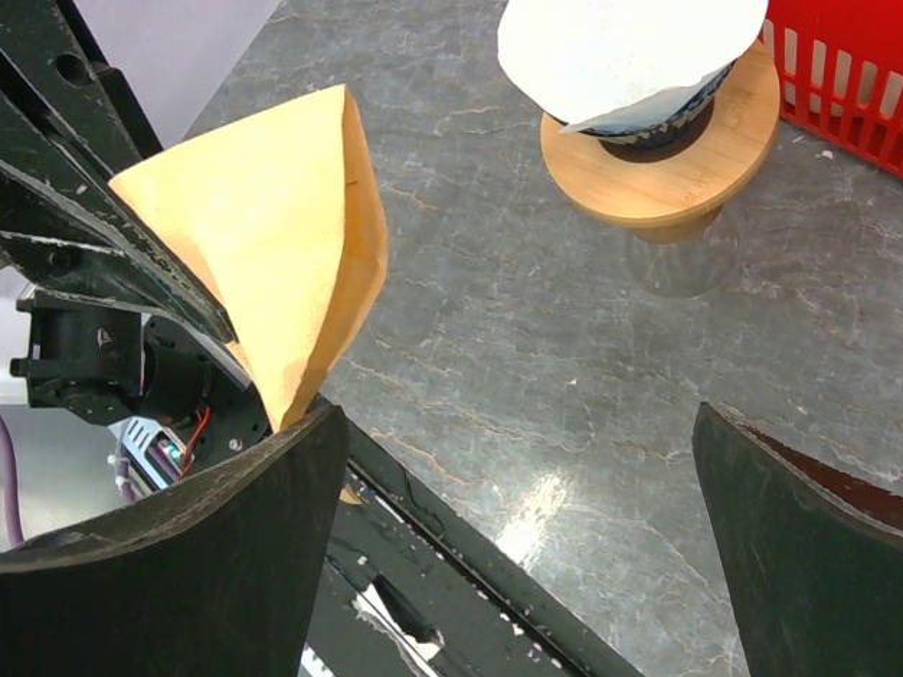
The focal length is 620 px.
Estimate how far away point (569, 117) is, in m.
0.240
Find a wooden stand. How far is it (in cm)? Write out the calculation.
Pixel: (658, 190)
Edges: (567, 194), (778, 121)
Span in the image = sqrt((778 - 567)^2 + (194 - 121)^2) = 223 px
True span: about 10.4 cm
Depth = focal length * true span / span in the image = 620 * 10.4 / 223 = 28.9 cm
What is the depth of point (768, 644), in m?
0.105
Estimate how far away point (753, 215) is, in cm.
42.9
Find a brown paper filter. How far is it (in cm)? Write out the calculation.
Pixel: (257, 198)
Edges: (222, 128), (358, 330)
Span in the image = sqrt((358 - 222)^2 + (330 - 128)^2) = 244 px
True span: about 5.1 cm
Depth = focal length * true span / span in the image = 620 * 5.1 / 244 = 13.0 cm
